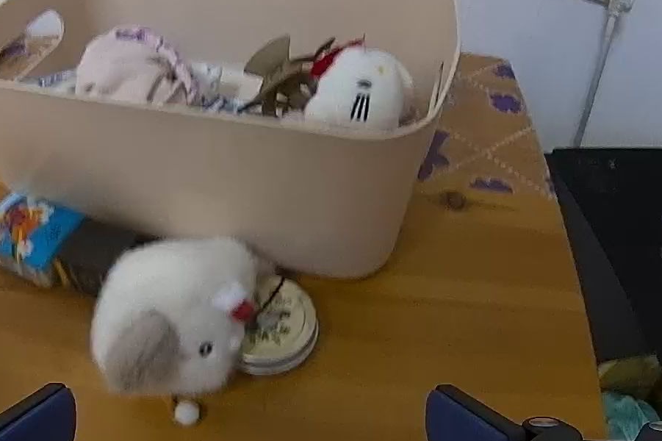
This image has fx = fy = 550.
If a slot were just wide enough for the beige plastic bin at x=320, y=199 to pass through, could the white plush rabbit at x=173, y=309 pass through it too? yes
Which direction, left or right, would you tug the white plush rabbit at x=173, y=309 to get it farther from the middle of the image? left
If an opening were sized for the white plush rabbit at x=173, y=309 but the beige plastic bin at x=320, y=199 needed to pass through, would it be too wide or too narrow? too narrow
